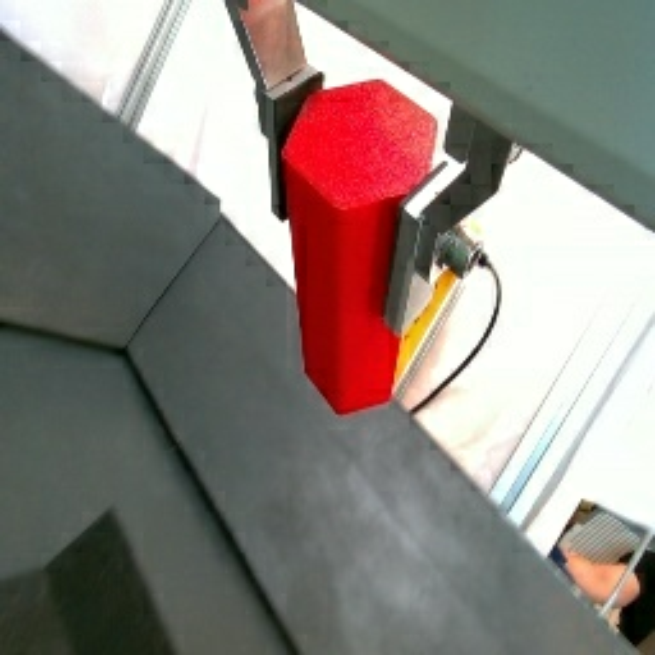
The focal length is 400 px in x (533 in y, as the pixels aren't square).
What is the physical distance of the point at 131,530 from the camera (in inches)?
11.49

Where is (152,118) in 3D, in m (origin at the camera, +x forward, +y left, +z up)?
(0.878, 0.370, 0.350)

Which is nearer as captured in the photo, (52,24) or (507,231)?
(507,231)

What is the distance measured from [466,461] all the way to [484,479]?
2.5 cm

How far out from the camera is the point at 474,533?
36.1cm

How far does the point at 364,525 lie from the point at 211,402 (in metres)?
0.18

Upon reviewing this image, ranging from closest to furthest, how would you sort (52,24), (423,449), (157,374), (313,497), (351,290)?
1. (351,290)
2. (313,497)
3. (423,449)
4. (157,374)
5. (52,24)

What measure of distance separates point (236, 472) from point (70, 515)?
142 mm

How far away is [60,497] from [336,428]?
0.787 ft

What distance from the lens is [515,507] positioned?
0.42 m

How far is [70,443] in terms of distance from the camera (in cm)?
31.2

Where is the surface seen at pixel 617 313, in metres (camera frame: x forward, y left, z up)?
(0.415, -0.312, 0.013)

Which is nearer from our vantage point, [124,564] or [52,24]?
[124,564]

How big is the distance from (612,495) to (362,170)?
15.54 inches

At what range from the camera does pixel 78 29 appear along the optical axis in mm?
826

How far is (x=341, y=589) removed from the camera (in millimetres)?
327

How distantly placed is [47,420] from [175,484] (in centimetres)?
11.0

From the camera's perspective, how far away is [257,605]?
32.2 centimetres

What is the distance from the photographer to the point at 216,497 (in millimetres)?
362

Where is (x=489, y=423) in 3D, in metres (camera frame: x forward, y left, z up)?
(0.482, -0.206, -0.084)

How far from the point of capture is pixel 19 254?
0.36 m

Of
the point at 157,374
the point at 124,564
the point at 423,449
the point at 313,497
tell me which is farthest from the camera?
the point at 157,374

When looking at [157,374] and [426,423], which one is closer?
[157,374]
